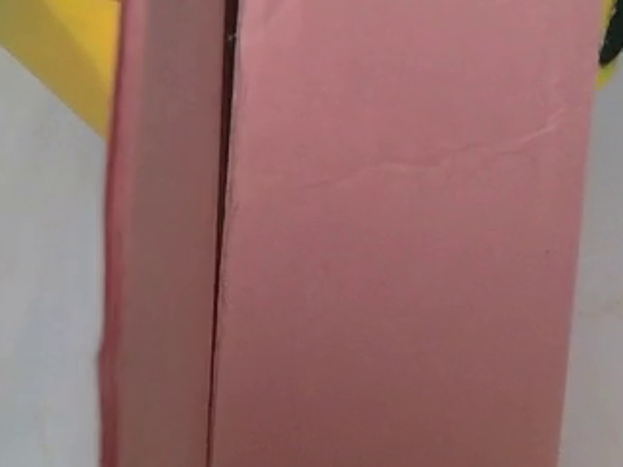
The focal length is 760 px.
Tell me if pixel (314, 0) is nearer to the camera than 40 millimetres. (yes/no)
No
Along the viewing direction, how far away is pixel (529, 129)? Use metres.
0.082 metres
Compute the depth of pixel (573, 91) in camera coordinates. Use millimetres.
83 millimetres
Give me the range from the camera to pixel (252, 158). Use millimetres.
76 millimetres
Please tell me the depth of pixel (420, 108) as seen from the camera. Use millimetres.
80 millimetres
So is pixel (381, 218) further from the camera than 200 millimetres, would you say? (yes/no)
No
